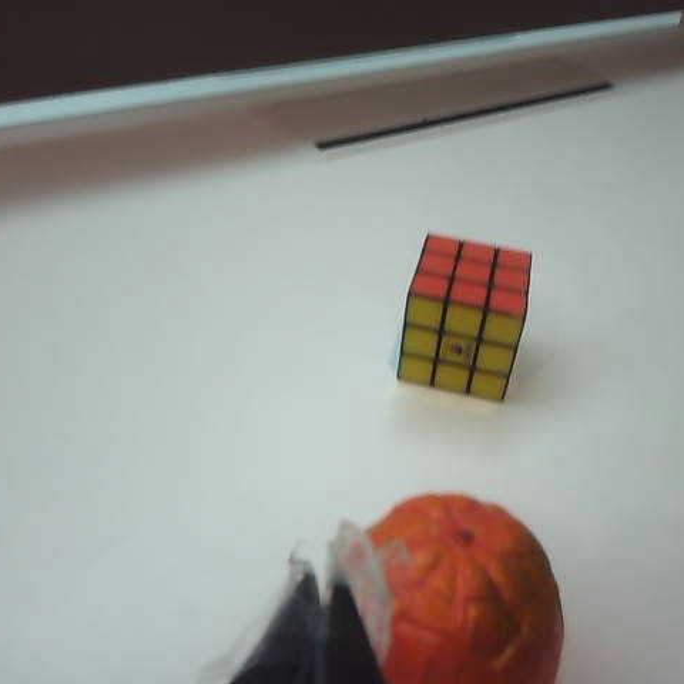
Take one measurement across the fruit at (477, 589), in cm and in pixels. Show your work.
Real size ≈ 5.2 cm
Endpoints: (391, 589), (556, 589)
Apparent size = 556 − 391 = 165 px
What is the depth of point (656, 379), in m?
0.358
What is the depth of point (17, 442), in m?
0.292
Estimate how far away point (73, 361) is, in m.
0.332
